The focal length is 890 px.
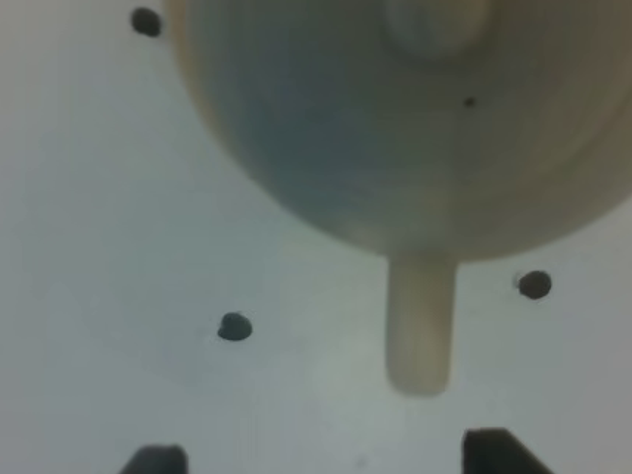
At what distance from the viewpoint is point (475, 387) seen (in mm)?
211

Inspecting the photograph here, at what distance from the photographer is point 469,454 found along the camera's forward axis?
0.110 metres

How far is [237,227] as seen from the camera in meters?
0.206

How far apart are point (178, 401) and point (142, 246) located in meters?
0.041

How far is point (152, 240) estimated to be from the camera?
0.688 ft

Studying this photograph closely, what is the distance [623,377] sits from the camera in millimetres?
207

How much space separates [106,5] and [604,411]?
144 mm

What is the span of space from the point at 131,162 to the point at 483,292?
85mm

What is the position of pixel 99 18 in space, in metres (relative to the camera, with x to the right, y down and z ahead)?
(-0.047, -0.048, 0.196)

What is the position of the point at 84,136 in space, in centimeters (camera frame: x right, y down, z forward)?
(-5.3, -2.3, 20.4)

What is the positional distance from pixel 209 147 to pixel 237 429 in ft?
0.233

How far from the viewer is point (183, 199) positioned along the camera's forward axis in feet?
0.675

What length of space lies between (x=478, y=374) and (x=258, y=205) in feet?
0.212

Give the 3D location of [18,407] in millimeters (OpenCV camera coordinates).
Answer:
(-76, 43, 227)

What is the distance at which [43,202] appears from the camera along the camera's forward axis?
8.26 inches

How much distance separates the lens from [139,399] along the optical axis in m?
0.223

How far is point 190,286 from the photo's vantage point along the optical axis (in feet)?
0.695
